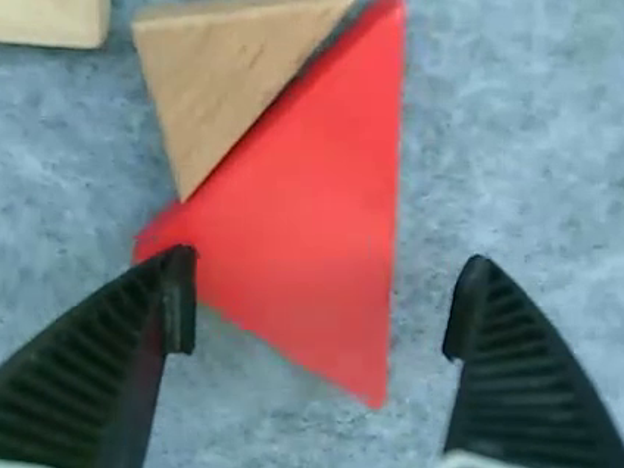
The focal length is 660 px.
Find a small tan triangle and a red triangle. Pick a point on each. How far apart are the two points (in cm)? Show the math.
Small tan triangle: pixel (218, 56), depth ~ 10.4 cm
Red triangle: pixel (287, 225), depth ~ 11.6 cm
Offset in the image plane ~ 3.1 cm
Depth offset = 11.6 - 10.4 = 1.2 cm
Total distance = sqrt(offset in the image plane**2 + depth offset**2) = sqrt(3.1**2 + 1.2**2) = 3.3 cm
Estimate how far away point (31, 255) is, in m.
0.137
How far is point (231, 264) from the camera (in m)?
0.122
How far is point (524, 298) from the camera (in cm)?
10.3
